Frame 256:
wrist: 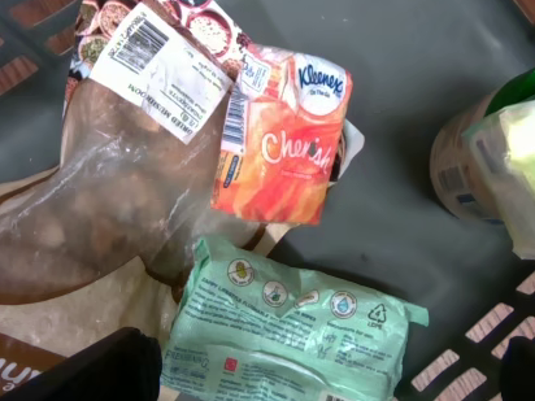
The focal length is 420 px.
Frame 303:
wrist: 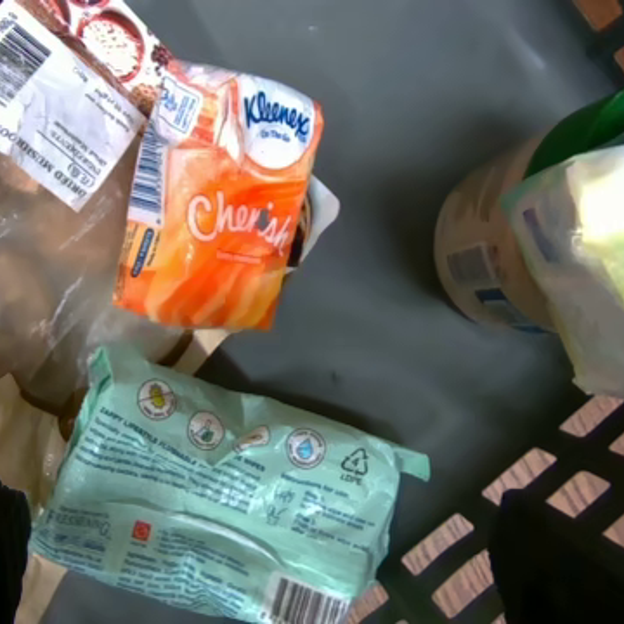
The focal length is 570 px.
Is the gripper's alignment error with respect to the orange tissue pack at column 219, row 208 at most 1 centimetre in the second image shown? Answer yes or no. no
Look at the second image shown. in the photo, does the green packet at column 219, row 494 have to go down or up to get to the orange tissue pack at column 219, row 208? up
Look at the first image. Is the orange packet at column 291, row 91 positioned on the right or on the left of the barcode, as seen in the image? right
